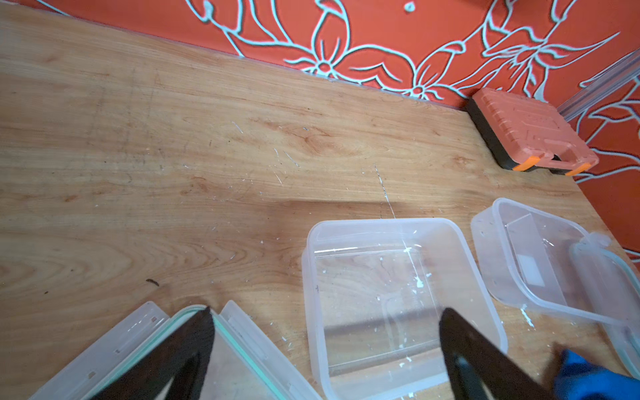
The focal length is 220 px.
Measured from the camera, the blue cloth seen at (583, 381) is 26 cm away.
To aim the arm at the blue cloth seen at (583, 381), jog it 30 cm to the right and 21 cm down.
